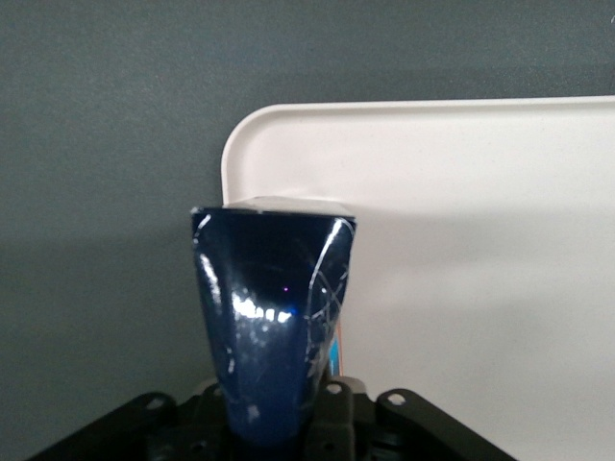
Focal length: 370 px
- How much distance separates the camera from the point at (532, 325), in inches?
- Its depth is about 7.3 inches.
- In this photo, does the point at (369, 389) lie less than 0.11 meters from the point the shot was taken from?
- Nope
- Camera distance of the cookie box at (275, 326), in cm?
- 9.2 centimeters from the camera.
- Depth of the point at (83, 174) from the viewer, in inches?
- 7.2 inches from the camera.
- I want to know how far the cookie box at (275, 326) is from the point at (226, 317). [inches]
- Approximately 0.5 inches.
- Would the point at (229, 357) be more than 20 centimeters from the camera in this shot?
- Nope
